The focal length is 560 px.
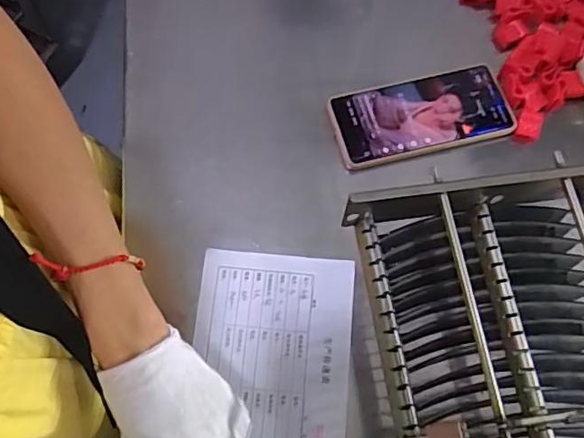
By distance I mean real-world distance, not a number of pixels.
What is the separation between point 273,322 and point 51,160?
220 mm

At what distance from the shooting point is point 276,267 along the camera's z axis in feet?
1.536

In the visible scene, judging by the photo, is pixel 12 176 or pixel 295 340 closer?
pixel 12 176

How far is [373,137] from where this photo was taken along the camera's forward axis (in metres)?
0.507

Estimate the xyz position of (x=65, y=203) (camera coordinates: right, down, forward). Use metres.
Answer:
(-0.135, -0.009, 0.329)

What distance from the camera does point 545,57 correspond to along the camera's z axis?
54.4cm

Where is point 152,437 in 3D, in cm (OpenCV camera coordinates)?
(-8.9, 13.9, 35.2)

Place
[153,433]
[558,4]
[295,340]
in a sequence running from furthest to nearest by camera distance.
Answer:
1. [558,4]
2. [295,340]
3. [153,433]

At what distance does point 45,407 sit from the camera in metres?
0.355

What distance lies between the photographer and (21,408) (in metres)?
0.337

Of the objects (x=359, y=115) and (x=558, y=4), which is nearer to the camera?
(x=359, y=115)

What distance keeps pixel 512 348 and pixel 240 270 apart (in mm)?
215

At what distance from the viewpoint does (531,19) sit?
56.0 centimetres

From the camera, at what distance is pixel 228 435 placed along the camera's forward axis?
0.368m

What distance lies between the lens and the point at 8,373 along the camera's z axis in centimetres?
32.5

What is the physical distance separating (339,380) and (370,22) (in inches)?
41.67

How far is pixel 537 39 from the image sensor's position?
0.547 m

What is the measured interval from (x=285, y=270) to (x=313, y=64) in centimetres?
111.5

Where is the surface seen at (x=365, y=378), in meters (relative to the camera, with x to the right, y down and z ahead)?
(0.067, 0.144, 0.508)

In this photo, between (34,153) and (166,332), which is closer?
(34,153)

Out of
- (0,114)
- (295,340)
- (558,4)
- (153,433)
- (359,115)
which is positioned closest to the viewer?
(0,114)

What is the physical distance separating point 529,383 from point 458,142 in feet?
0.737
